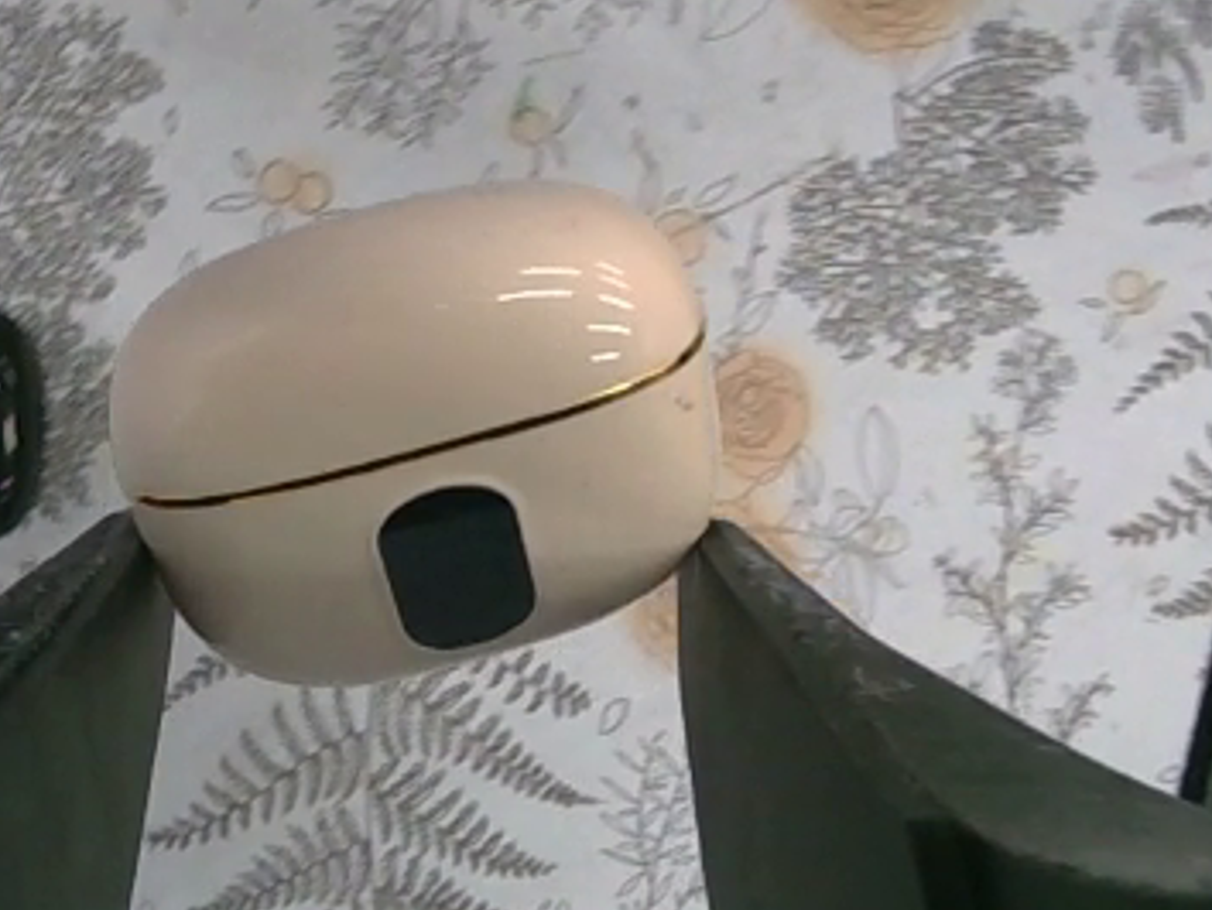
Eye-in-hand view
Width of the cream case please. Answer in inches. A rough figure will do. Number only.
2
